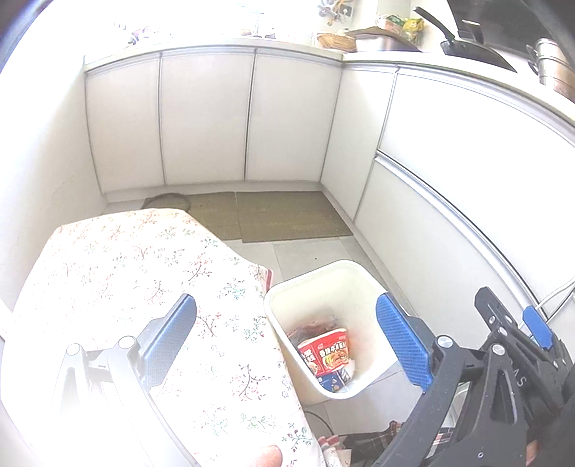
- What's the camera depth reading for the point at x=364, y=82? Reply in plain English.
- Maybe 66.2 cm.
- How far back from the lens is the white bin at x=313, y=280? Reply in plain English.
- Roughly 41.1 cm from the viewpoint.
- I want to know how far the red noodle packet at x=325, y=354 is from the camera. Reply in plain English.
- Roughly 40.6 cm from the viewpoint.
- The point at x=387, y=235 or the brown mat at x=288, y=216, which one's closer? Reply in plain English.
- I'd say the point at x=387, y=235.
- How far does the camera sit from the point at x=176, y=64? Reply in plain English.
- I'd say 60.8 cm.
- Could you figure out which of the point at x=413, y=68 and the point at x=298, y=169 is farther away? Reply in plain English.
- The point at x=298, y=169 is farther.
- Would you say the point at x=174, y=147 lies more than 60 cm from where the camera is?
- yes
